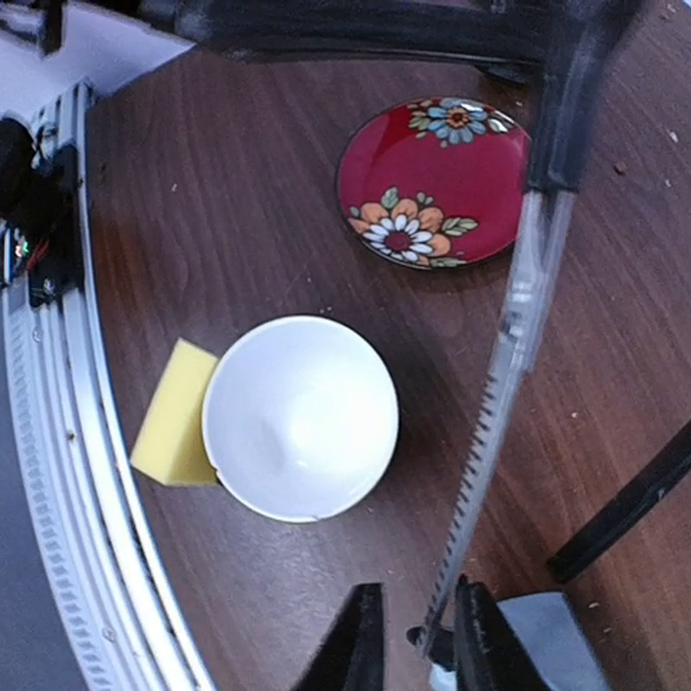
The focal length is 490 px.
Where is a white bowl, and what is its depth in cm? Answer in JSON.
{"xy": [300, 406], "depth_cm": 31.7}
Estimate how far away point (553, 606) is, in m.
0.259
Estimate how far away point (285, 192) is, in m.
0.380
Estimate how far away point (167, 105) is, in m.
0.430
